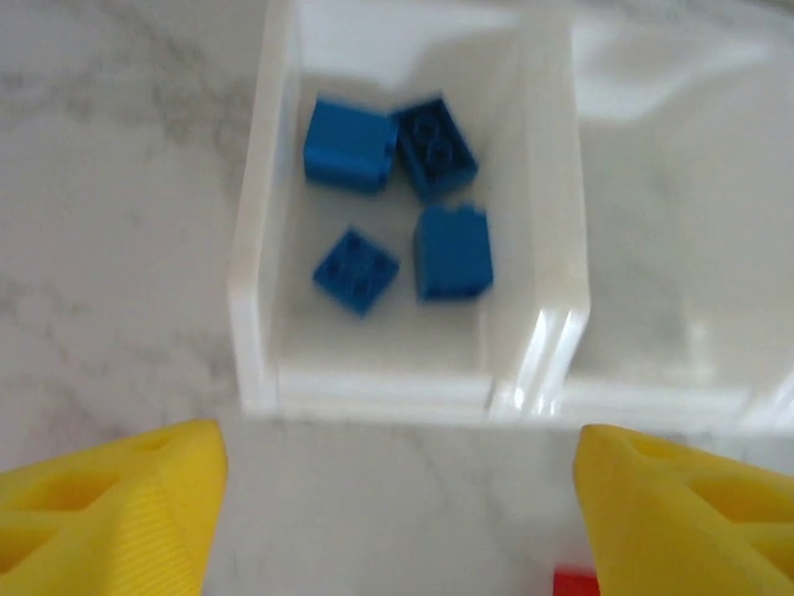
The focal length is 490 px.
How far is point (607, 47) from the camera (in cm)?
22.6
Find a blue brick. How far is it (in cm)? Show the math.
Pixel: (439, 162)
Opposite edges: (414, 106), (451, 190)
Apparent size = √((451 − 414)² + (190 − 106)²) = 92 px
True size ≈ 4.8 cm
Depth = focal length × true size / apparent size = 490 × 4.8 / 92 = 25.6 cm
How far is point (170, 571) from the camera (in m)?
0.07
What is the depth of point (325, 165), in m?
0.24
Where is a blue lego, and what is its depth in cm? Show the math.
Pixel: (356, 272)
Opposite edges: (330, 251), (382, 292)
Apparent size = √((382 − 330)² + (292 − 251)²) = 66 px
True size ≈ 3.2 cm
Depth = focal length × true size / apparent size = 490 × 3.2 / 66 = 23.8 cm
